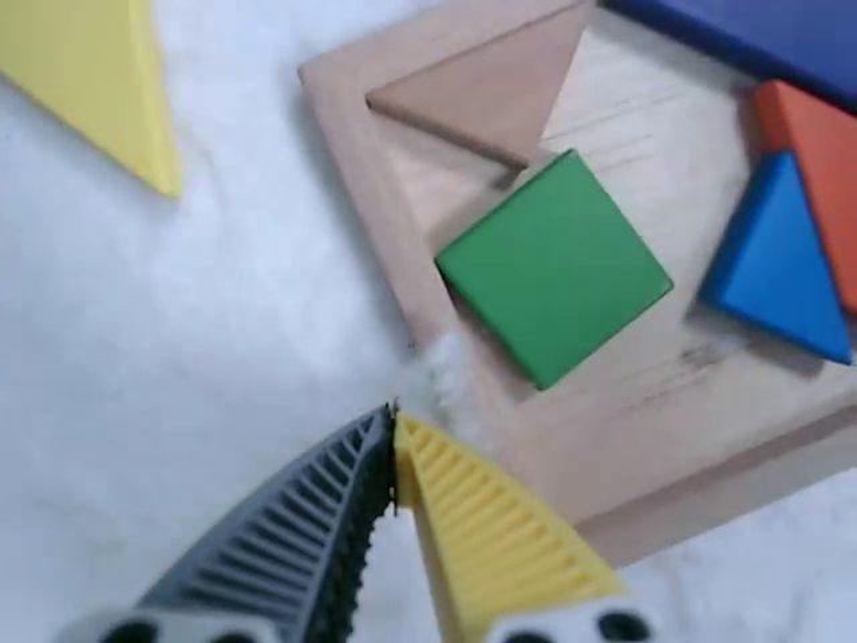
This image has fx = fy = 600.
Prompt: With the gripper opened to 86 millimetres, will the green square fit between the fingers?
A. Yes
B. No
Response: A

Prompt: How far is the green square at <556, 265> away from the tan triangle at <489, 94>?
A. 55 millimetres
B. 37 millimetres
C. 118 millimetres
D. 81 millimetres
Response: B

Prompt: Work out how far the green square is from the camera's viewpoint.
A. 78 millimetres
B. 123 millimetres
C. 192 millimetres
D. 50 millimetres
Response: B

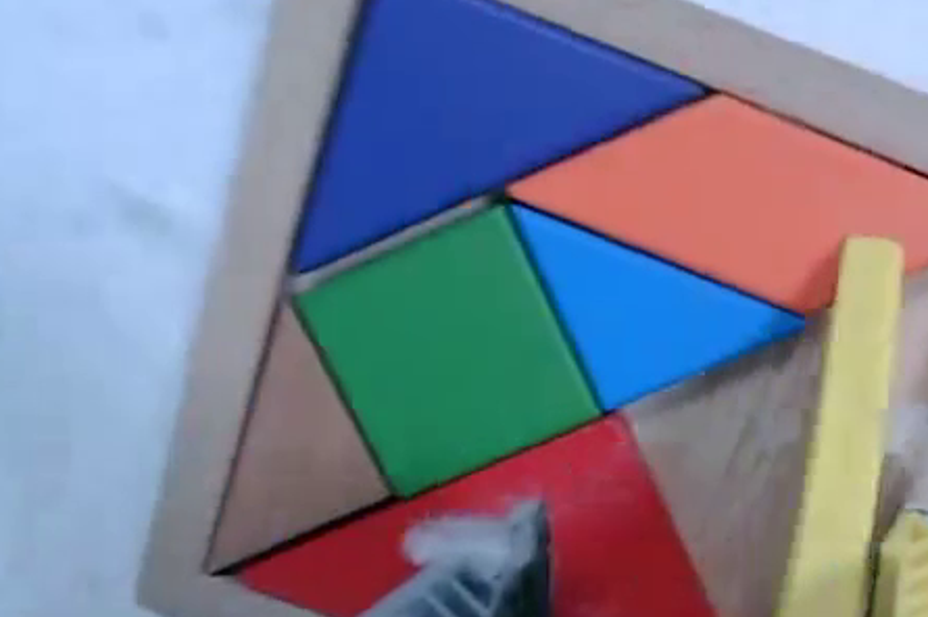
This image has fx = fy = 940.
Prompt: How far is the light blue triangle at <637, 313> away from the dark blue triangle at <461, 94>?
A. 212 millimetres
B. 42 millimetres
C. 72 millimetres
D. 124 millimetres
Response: B

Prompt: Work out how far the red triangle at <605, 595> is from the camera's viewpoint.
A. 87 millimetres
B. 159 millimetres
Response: B

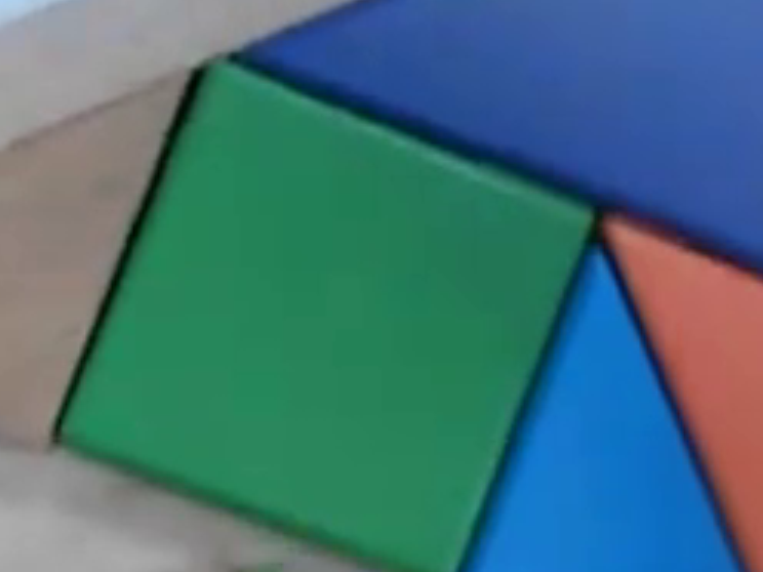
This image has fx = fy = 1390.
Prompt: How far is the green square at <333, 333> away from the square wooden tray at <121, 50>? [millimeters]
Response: 31 millimetres

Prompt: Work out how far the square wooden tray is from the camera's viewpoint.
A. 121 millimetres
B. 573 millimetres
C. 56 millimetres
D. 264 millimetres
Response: A

